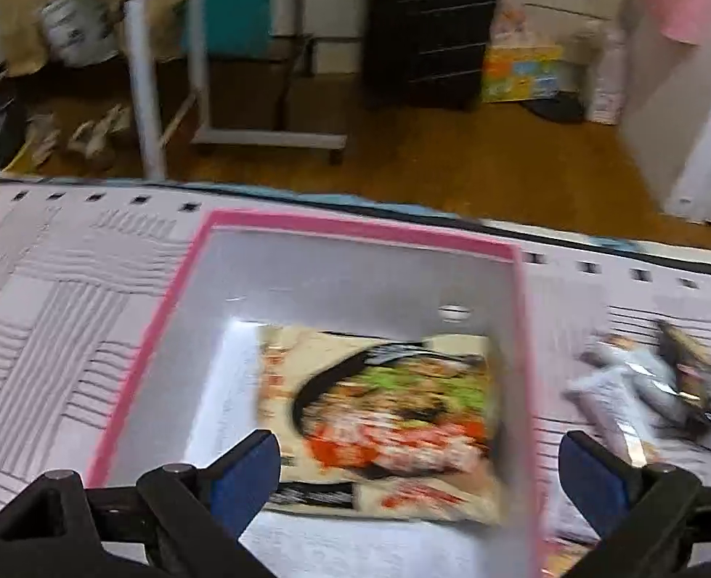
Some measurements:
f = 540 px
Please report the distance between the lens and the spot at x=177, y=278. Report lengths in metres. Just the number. 0.306
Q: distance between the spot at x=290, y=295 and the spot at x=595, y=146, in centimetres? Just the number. 144.1
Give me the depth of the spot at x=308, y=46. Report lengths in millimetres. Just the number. 1579
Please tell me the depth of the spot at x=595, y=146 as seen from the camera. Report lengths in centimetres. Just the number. 151.2
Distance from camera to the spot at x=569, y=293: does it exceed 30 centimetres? yes
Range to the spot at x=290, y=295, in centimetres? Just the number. 38.3
